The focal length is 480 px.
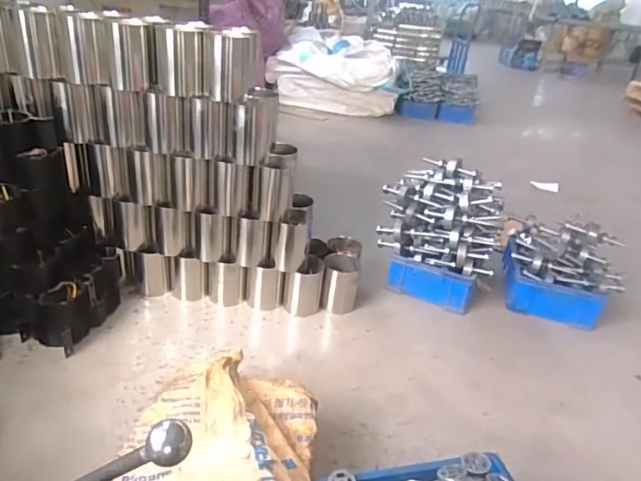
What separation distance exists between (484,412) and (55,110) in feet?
4.511

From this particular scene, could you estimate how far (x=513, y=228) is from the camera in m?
1.885

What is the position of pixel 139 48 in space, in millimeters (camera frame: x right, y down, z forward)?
(-456, -482, 1219)

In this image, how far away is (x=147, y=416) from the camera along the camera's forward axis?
96.1 centimetres

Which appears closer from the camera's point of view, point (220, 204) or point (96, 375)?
point (96, 375)

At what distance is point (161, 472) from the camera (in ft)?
2.583

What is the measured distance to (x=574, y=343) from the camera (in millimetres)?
1546

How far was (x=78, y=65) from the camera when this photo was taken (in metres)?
1.244

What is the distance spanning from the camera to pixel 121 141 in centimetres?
132.5

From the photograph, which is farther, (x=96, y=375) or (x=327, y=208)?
(x=327, y=208)

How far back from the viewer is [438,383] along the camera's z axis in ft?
4.323

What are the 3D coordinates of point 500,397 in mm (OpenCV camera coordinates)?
(490, 427, 1315)

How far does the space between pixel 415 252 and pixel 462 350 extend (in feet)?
1.146

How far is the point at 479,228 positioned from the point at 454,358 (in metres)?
0.491

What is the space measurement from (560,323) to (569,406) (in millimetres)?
338

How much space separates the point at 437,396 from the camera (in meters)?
1.272

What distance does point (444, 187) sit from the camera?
1.601 metres

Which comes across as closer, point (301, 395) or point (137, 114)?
point (301, 395)

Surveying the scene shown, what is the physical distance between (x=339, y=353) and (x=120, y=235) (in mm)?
738

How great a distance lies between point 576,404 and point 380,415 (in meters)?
0.579

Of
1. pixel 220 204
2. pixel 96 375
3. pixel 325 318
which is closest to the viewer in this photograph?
pixel 96 375

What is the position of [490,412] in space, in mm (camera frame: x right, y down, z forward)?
(441, 446, 1256)

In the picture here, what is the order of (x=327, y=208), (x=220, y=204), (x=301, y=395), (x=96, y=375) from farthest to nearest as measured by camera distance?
(x=327, y=208)
(x=220, y=204)
(x=96, y=375)
(x=301, y=395)
